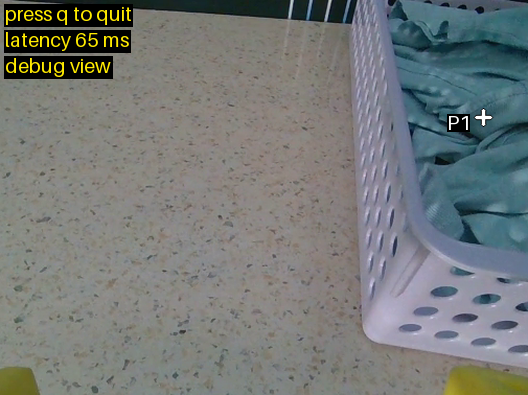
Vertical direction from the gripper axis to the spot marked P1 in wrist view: Up.
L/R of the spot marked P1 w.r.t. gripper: Right.
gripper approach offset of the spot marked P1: 18.9cm.
